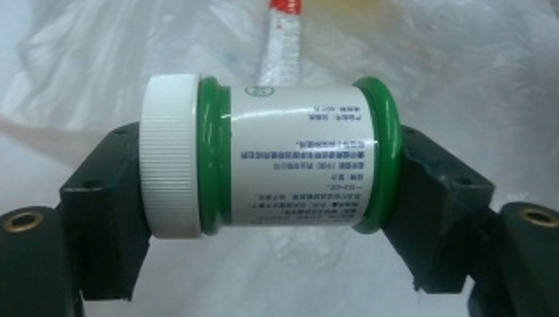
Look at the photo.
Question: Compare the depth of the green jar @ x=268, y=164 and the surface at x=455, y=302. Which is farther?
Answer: surface at x=455, y=302

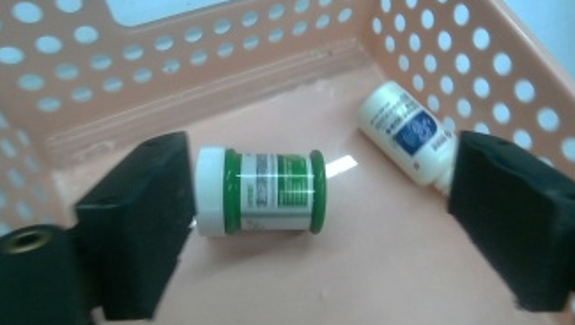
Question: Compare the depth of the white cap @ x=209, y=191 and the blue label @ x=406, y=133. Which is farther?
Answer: blue label

